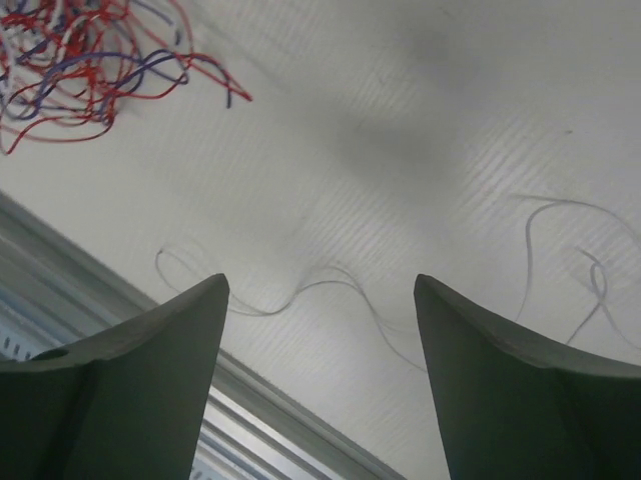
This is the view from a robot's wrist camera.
Could you estimate how far the point at (360, 129) is from the camera?
A) 36.5 centimetres
B) 60.8 centimetres
C) 21.9 centimetres
Answer: C
Which is the closer of the two, the point at (585, 204) or the point at (380, 325)?
A) the point at (380, 325)
B) the point at (585, 204)
Answer: B
Based on this photo, what's the distance between the point at (249, 165) and the point at (360, 129)?
A) 4.9 centimetres
B) 2.4 centimetres
C) 3.4 centimetres
D) 7.1 centimetres
Answer: D
How distant is the point at (380, 325) from the point at (527, 301)?
A) 6.3 centimetres
B) 9.2 centimetres
C) 13.3 centimetres
Answer: B
Where along the depth axis is the point at (249, 165), counting from the camera?
A) 48.2 centimetres
B) 24.2 centimetres
Answer: B
